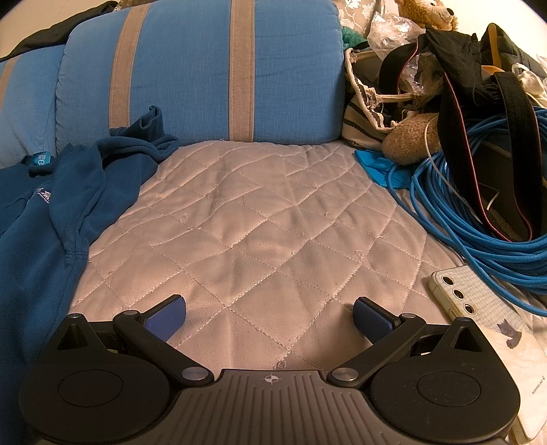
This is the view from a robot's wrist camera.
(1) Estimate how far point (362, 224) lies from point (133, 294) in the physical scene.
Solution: 19.6 cm.
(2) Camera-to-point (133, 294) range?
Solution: 14.0 cm.
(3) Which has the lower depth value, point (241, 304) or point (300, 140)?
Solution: Point (241, 304).
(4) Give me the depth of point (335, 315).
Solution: 14.2 cm.
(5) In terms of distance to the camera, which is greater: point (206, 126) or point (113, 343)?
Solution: Point (206, 126).
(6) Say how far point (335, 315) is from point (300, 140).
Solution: 35.0 cm.
